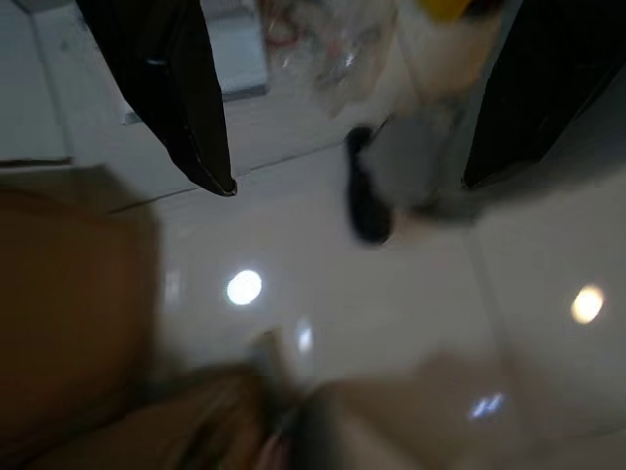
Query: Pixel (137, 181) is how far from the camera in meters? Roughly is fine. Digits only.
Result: 0.60
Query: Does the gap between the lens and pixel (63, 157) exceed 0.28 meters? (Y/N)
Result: Y
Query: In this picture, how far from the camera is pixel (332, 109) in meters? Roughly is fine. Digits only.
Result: 0.61
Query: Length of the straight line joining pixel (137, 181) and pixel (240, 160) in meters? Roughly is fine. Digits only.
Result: 0.16
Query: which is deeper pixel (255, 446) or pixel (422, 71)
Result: pixel (422, 71)
